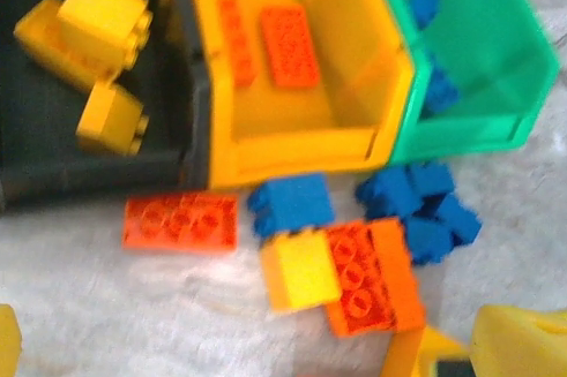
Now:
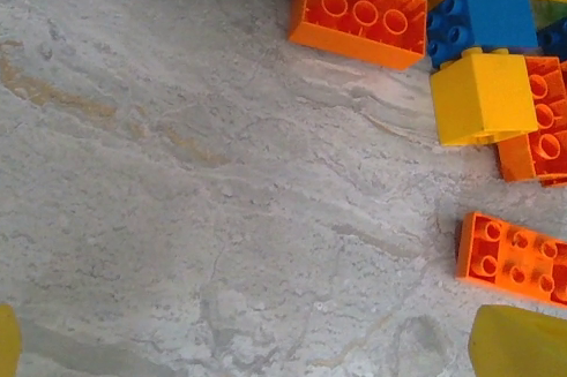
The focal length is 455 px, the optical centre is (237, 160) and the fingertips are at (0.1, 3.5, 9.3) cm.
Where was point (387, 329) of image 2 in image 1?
out of view
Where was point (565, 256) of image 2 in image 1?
out of view
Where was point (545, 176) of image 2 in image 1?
[361, 330]
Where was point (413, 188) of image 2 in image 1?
[250, 358]
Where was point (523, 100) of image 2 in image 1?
[324, 275]
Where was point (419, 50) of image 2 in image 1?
[233, 241]
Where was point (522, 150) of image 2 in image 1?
[337, 311]
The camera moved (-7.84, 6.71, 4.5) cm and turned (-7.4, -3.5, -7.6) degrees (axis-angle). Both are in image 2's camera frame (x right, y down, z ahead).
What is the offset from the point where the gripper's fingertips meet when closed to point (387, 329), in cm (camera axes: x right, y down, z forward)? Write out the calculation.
Match in image 1: out of view, so can't triangulate
Estimated depth ≈ 20.9 cm
Right of the camera = (x - centre x) * depth / focal length = (387 - 237) * 20.9 / 455 = 6.9 cm
Down from the camera = (y - centre y) * depth / focal length = (329 - 160) * 20.9 / 455 = 7.8 cm
Offset = (right, down, depth) - fingertips = (6.9, 7.8, 20.9) - (0.1, 3.5, 9.3) = (6.8, 4.3, 11.6) cm
Is that point where the fingertips would close? no
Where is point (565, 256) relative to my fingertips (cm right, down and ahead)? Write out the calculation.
Match in image 1: out of view, so can't triangulate
Estimated depth ≈ 21.5 cm
Right of the camera ≈ 15.7 cm
Down from the camera ≈ 4.6 cm
Offset = (right, down, depth) - fingertips = (15.7, 4.6, 21.5) - (0.1, 3.5, 9.3) = (15.6, 1.1, 12.2) cm
Is that point where the fingertips would close? no
